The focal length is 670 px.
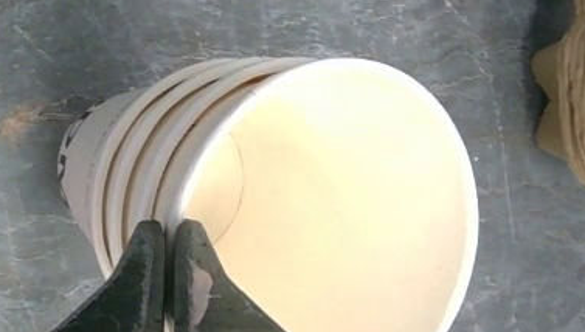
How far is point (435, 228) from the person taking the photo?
0.626 ft

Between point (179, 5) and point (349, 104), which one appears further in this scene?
point (179, 5)

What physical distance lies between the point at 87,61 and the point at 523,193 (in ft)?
0.90

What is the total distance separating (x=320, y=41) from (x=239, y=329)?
0.963 ft

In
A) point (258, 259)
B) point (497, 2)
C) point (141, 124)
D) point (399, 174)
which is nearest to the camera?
point (141, 124)

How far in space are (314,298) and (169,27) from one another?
6.97 inches

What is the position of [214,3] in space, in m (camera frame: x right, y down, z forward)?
(-0.040, -0.082, 0.337)

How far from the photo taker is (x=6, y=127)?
29.4cm

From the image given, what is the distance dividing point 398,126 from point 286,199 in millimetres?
49

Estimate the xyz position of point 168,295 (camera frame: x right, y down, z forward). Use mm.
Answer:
(-22, 23, 118)

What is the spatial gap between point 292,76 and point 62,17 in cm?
19.4

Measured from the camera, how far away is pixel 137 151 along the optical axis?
6.34 inches

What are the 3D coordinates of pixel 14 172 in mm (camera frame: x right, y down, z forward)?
(-129, 3, 297)

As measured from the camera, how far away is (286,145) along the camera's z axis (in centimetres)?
21.2

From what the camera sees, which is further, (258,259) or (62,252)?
(62,252)

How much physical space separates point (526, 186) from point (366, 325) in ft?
0.90

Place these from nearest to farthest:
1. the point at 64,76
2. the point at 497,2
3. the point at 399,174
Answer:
1. the point at 399,174
2. the point at 64,76
3. the point at 497,2

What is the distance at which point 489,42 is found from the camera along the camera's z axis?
1.368 ft

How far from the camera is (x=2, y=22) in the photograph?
290 mm

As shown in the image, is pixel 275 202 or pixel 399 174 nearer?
pixel 399 174

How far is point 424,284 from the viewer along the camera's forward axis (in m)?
0.19

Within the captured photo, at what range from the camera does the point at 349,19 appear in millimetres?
373

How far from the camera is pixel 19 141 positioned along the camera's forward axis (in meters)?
0.30
